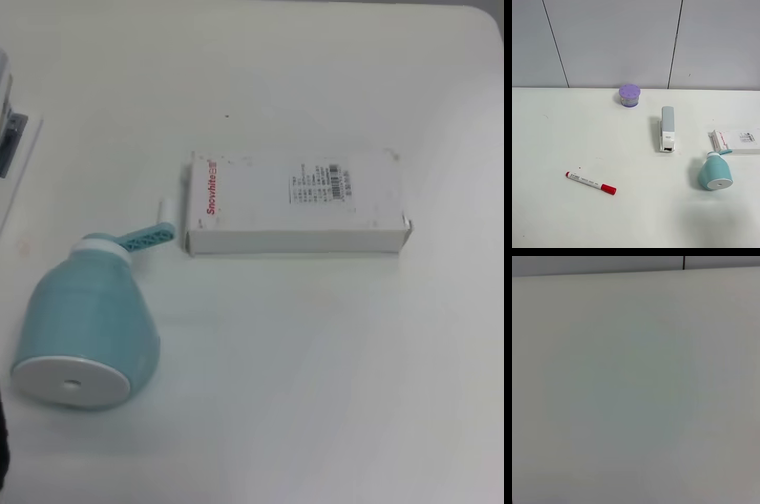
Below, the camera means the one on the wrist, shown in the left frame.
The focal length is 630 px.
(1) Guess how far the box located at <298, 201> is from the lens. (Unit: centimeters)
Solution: ~44.6 centimeters
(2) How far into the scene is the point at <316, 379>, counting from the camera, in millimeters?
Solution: ~394 millimeters
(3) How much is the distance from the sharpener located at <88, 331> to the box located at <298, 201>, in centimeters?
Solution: ~18.8 centimeters
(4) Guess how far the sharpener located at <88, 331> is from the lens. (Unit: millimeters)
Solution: ~317 millimeters
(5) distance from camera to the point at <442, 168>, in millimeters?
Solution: ~502 millimeters
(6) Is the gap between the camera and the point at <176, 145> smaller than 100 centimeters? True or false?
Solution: true
